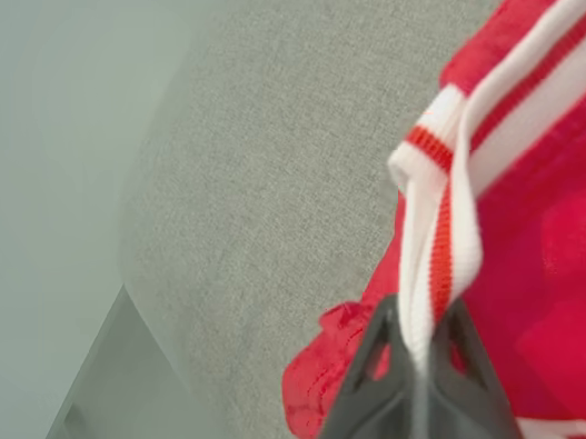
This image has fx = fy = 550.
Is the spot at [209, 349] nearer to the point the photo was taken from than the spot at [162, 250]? yes
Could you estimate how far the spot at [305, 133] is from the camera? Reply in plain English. Relative to the camera, the spot at [305, 133] sits at a depth of 303 mm.
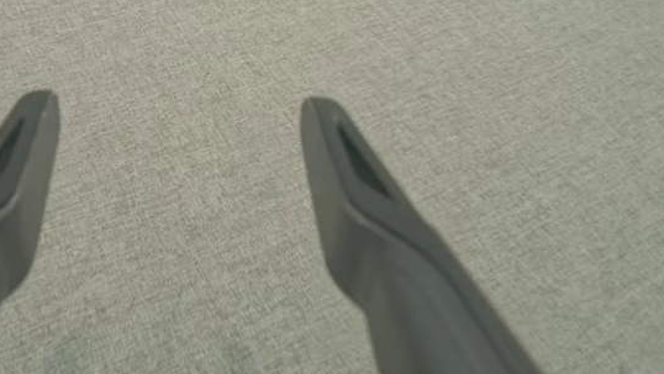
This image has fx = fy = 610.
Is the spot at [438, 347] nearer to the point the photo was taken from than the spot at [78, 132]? yes
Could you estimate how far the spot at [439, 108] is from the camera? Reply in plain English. Relative to the camera, the spot at [439, 108] sits at a depth of 246 mm.
